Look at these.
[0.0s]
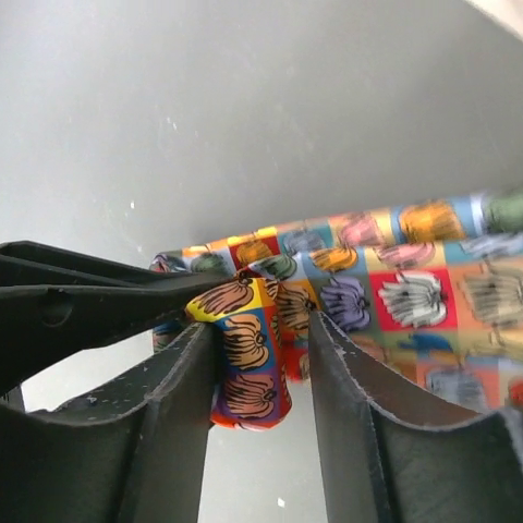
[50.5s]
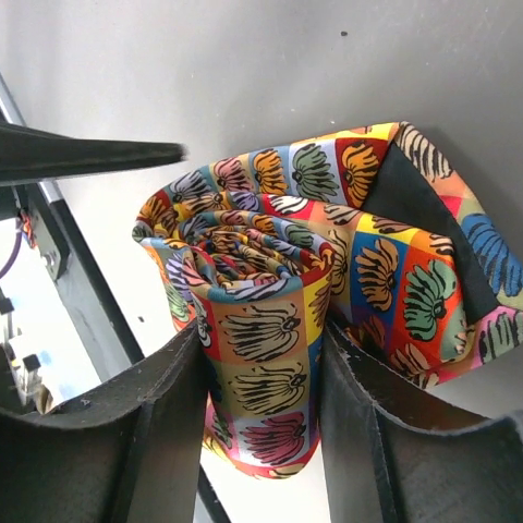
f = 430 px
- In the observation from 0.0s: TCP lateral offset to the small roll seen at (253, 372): 0.003 metres to the left.
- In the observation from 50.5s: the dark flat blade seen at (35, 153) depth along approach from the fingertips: 0.011 metres.
